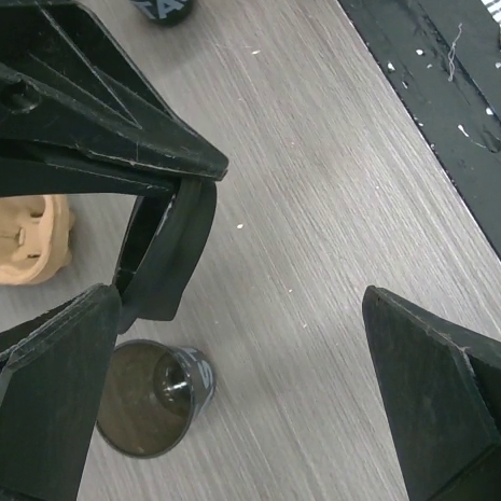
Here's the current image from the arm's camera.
The side-to-side move that centers the gripper on the small cup at (151, 399) is 87 mm left.
The distance between the lens and the small cup at (151, 399) is 384 mm.
